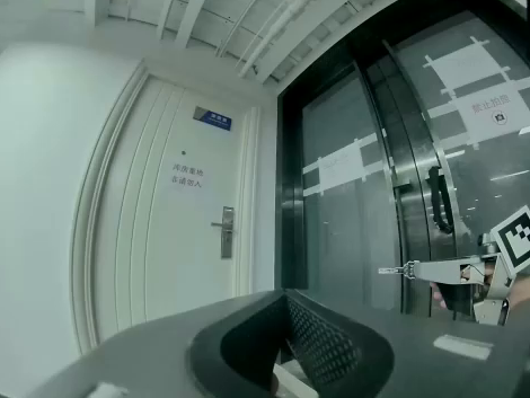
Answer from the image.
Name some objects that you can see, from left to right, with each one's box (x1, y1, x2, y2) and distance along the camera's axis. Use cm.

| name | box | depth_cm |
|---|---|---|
| white door | [92, 78, 256, 342] | 96.7 |
| white paper sheet | [318, 142, 364, 191] | 100.2 |
| black door handle | [429, 166, 453, 235] | 56.5 |

